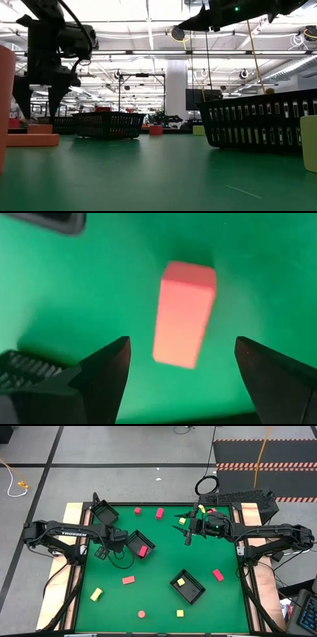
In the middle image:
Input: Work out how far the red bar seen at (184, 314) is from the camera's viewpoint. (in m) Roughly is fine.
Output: 0.13
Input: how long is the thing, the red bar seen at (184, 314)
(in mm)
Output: 70
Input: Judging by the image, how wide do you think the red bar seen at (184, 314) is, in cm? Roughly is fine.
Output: 3
